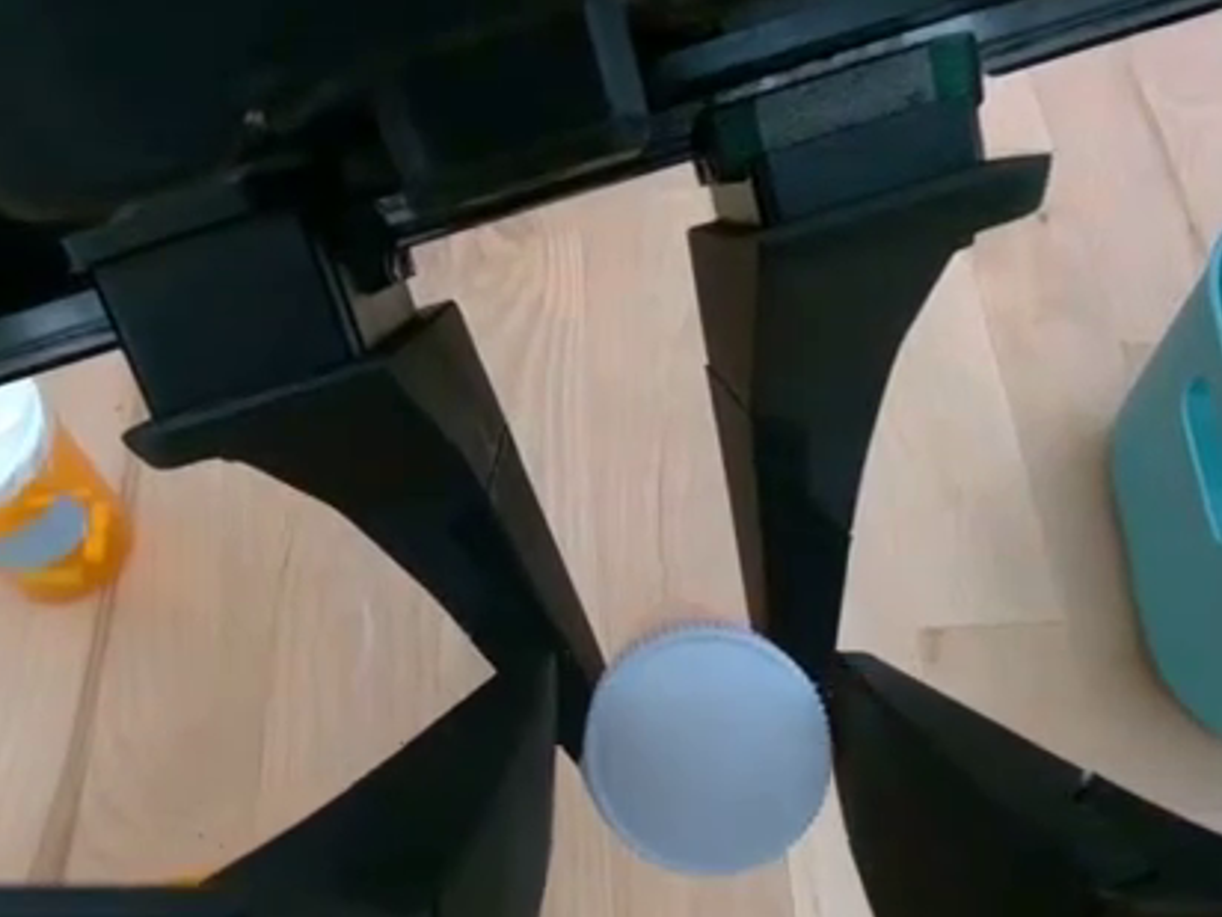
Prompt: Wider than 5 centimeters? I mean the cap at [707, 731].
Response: no

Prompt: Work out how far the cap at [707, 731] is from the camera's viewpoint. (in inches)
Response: Approximately 4.0 inches.

